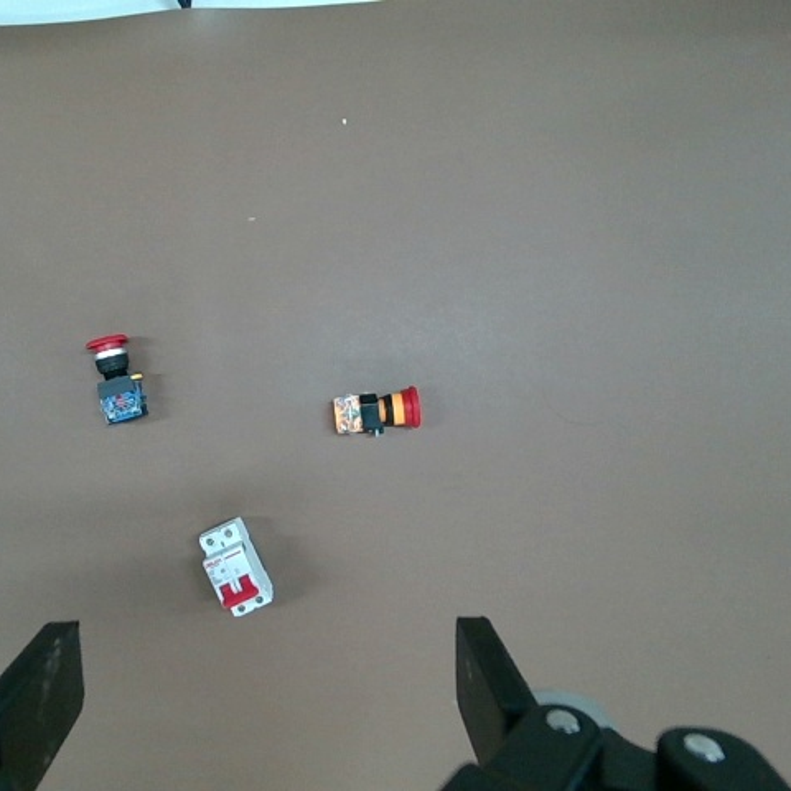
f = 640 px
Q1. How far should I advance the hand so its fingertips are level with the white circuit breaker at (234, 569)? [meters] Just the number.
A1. 0.360

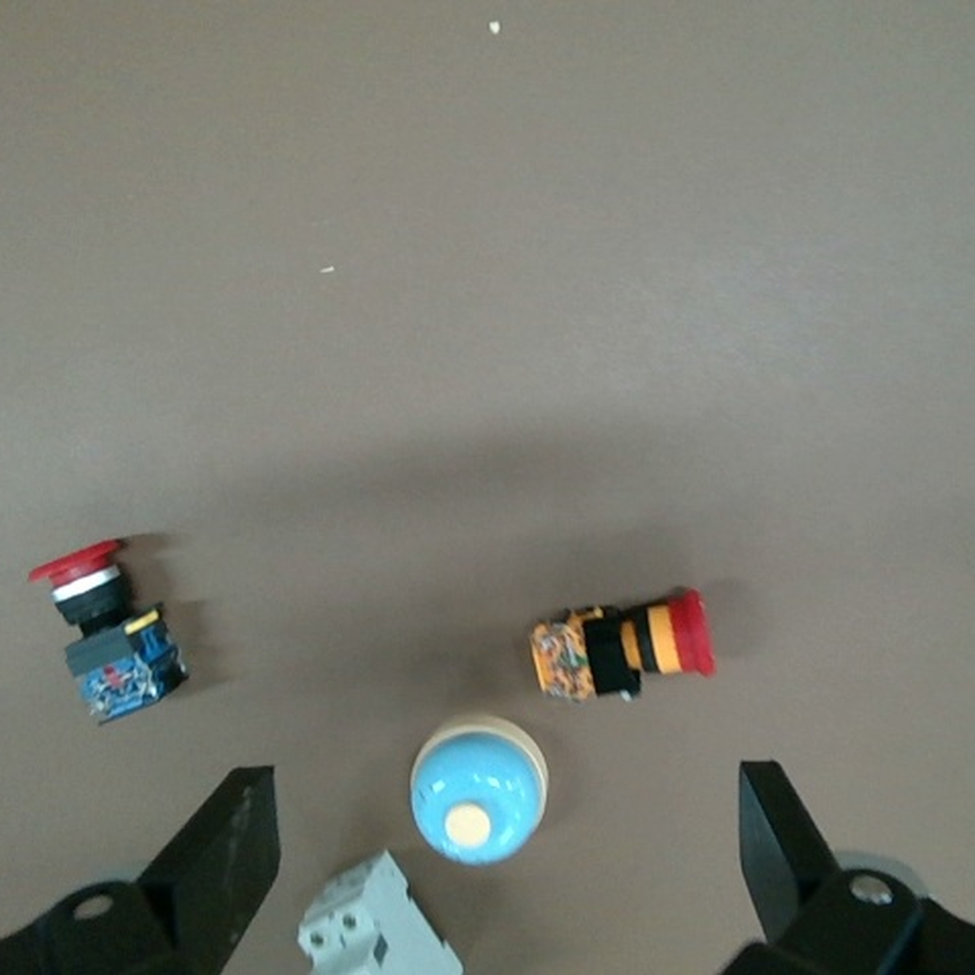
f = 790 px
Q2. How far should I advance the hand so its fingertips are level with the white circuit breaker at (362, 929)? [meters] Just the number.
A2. 0.167

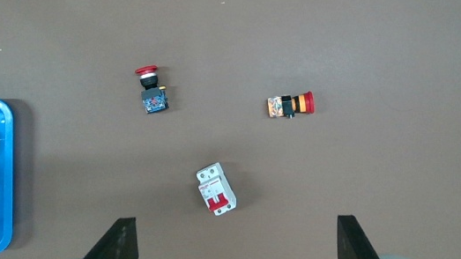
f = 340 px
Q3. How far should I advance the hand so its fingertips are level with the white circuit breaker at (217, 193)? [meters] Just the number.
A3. 0.358

